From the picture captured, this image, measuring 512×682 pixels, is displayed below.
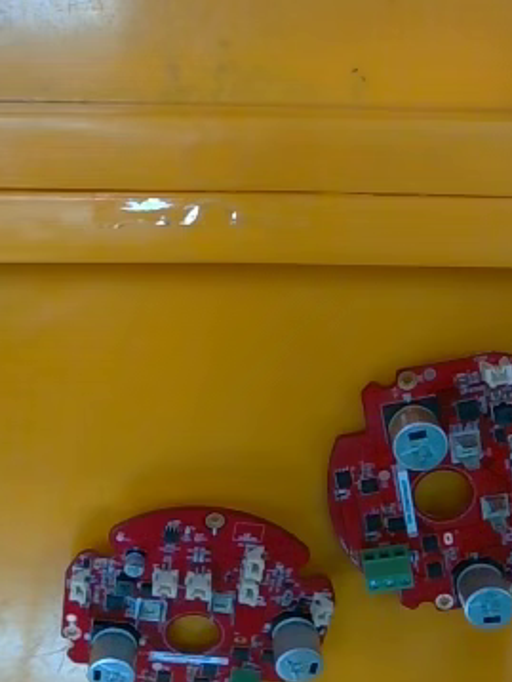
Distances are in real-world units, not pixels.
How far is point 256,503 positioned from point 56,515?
68 mm

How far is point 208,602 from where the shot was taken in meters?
0.24

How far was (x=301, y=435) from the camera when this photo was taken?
24.8cm

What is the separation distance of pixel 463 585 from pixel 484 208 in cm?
13.9

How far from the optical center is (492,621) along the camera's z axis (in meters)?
0.24

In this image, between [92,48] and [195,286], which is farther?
[195,286]

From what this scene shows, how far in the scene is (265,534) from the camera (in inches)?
9.45

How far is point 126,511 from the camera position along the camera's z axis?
24.9cm

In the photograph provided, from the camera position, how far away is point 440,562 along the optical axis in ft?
0.84

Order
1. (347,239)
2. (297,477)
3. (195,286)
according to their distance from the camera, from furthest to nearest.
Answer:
(297,477) > (195,286) > (347,239)

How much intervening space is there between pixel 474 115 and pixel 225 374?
0.346ft

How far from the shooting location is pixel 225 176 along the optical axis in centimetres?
16.1

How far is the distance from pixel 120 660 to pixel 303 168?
168 millimetres

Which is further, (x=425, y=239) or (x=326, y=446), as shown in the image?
(x=326, y=446)

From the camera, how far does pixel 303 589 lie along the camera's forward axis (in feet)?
0.82

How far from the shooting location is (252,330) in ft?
0.78

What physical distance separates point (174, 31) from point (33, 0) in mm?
39

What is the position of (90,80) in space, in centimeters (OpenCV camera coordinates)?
(-4.7, -7.3, 21.3)

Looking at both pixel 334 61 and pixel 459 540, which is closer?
pixel 334 61

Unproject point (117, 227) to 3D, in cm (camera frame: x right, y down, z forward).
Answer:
(-3.0, -2.4, 16.0)

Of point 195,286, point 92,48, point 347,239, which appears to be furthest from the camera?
point 195,286

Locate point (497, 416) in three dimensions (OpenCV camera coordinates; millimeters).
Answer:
(75, 24, 239)

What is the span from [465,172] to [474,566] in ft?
0.48
